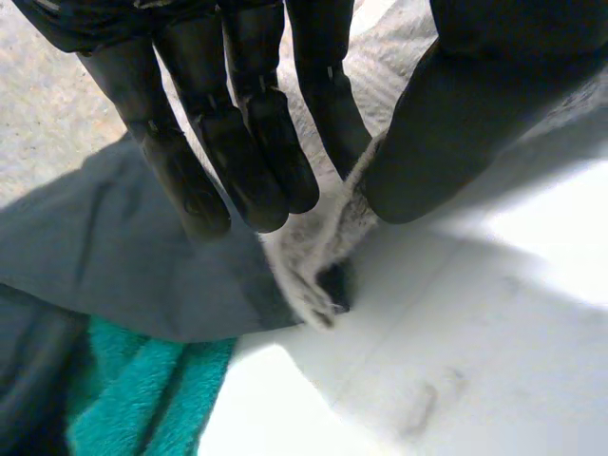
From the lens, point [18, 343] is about 0.180 m away.
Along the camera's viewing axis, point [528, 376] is 0.096 m out.
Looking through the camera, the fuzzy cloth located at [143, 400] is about 0.172 m away.
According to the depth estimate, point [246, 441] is 0.148 m from the camera.
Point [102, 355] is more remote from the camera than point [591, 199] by 0.064 m.
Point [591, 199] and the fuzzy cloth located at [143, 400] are 0.196 m apart.
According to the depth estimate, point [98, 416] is 0.168 m from the camera.
